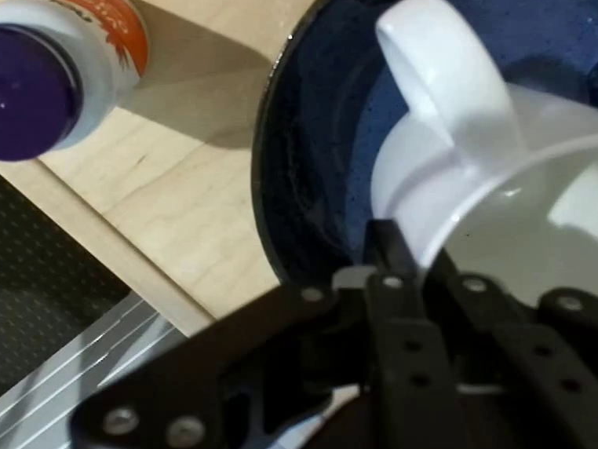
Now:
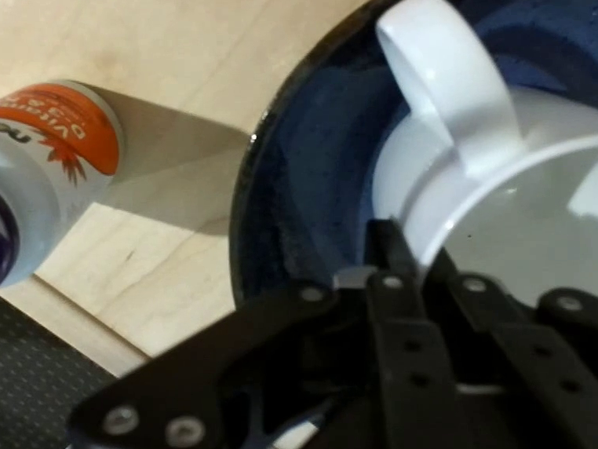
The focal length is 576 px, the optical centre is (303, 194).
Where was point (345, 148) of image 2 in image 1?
[351, 75]
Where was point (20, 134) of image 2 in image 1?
[83, 15]
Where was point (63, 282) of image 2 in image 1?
[76, 180]
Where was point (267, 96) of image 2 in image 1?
[288, 24]
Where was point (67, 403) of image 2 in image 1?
[14, 346]
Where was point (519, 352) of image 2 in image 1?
on the gripper
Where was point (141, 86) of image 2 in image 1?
[172, 0]
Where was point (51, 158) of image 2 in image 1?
[107, 40]
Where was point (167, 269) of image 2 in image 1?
[174, 176]
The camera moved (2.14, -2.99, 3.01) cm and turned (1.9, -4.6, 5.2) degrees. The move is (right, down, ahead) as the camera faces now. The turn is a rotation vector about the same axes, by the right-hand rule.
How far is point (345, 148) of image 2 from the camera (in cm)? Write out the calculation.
Match in image 1: (351, 75)
Lens distortion: small
Corrected for the turn = (351, 75) rotated by (-1.9, 4.6, -5.2) degrees = (387, 88)
Parallax in y = 88 − 148 = -60 px
Pixels from centre = 88 − 194 = -106 px
Depth = (focal length × move down − pixels from centre × move ahead) ÷ parallax = (576 × (-2.99) − (-106) × 3.01) ÷ (-60) = (-1722.24 − (-319.06)) ÷ (-60) = -1403.18 ÷ (-60) = 23.4 cm
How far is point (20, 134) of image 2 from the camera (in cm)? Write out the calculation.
Match in image 1: (83, 15)
Lens distortion: small
Corrected for the turn = (83, 15) rotated by (-1.9, 4.6, -5.2) degrees = (122, 58)
Parallax in x = 122 − 20 = 102 px
Pixels from centre = 122 − 303 = -181 px
Depth = (focal length × move right − pixels from centre × move ahead) ÷ parallax = (576 × 2.14 − (-181) × 3.01) ÷ 102 = (1232.64 − (-544.81)) ÷ 102 = 1777.45 ÷ 102 = 17.4 cm
